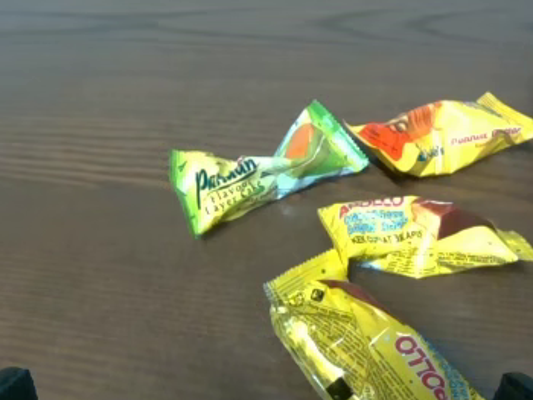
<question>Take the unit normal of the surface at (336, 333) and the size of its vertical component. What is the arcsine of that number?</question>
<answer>54 deg</answer>
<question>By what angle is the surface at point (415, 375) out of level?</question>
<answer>11 deg</answer>
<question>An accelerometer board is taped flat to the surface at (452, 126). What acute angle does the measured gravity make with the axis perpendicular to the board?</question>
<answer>34 deg</answer>
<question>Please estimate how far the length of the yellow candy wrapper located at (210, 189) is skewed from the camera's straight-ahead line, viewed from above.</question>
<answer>66 deg</answer>
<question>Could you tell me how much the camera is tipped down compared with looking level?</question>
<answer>44 deg</answer>
